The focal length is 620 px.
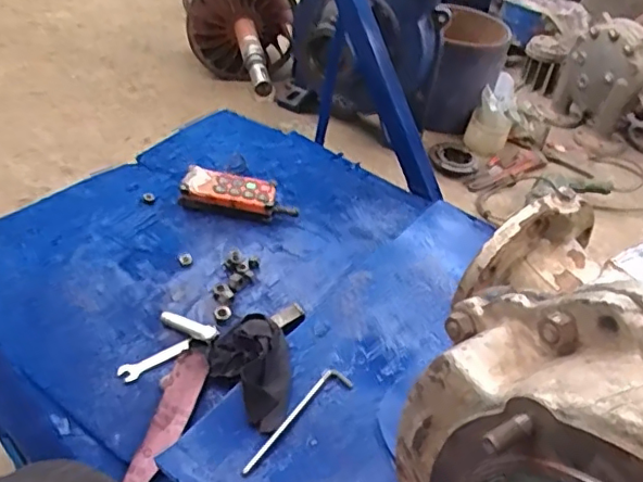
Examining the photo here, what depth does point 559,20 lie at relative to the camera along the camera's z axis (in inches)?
87.31

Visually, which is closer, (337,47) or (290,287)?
(290,287)

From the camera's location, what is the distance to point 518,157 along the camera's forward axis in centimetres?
177.2

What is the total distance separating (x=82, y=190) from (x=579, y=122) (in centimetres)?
158.3

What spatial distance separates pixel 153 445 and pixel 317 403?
0.206 m

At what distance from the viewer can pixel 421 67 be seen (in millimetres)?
1637

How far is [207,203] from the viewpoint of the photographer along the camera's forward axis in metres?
1.048

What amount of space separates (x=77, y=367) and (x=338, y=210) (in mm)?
529

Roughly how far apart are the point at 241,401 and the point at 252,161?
0.546 metres

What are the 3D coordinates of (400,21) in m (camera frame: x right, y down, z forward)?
(0.199, -0.556, 1.563)

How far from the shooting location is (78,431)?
74.4 cm

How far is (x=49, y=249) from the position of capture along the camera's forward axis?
0.951 m

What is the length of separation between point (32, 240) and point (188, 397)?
0.386 m

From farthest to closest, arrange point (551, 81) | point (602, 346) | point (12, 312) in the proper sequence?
point (551, 81)
point (12, 312)
point (602, 346)

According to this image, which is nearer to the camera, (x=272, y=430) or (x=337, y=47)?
(x=272, y=430)

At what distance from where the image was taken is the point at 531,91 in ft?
7.046

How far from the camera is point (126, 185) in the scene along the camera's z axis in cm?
109.7

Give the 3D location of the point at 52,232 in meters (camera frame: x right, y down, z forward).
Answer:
(-0.422, -0.013, 0.970)

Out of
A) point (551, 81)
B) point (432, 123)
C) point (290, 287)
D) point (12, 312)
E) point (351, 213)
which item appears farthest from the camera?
point (551, 81)

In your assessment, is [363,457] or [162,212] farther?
[162,212]

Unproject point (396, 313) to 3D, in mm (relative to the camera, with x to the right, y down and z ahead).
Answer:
(114, 109, 934)

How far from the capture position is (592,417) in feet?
1.244

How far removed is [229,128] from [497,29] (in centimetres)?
105.2
